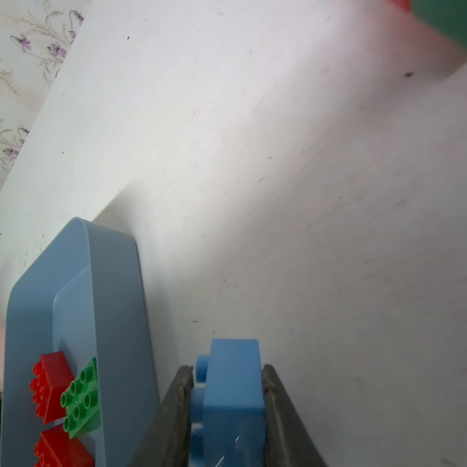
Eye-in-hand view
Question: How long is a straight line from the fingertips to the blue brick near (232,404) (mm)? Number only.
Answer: 26

